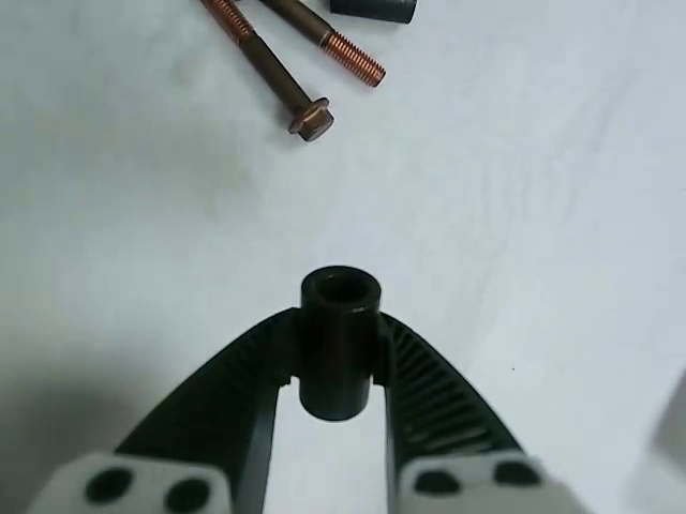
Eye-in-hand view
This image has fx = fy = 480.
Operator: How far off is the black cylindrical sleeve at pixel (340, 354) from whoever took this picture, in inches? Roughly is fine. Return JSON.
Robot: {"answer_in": 5}
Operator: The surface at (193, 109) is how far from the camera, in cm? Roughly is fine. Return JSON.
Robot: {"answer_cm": 20}
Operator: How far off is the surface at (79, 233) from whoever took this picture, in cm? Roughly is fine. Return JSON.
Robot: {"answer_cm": 20}
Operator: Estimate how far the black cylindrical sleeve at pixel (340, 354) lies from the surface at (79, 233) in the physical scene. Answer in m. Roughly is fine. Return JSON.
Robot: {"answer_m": 0.13}
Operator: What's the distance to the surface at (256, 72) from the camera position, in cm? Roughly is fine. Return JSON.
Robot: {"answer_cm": 20}
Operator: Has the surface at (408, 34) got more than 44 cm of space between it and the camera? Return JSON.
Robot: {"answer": false}
